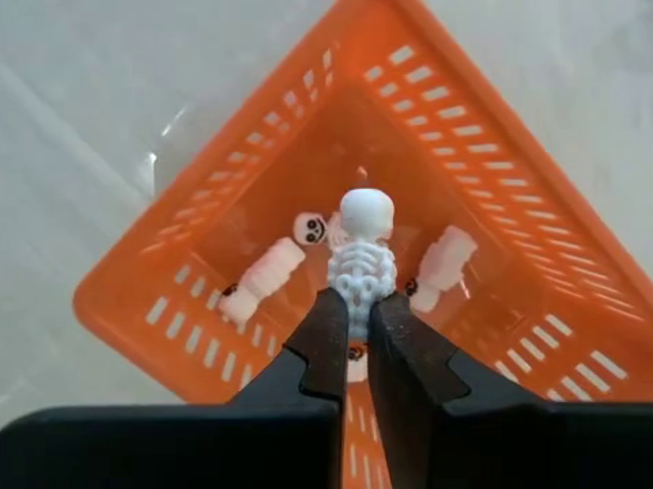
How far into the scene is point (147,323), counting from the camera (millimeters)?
123 mm

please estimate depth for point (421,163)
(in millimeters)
162 mm

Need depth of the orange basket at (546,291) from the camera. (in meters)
0.180 m

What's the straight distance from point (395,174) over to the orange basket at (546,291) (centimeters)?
8.0 cm

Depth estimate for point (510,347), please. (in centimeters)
18.4 cm

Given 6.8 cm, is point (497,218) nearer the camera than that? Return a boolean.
False

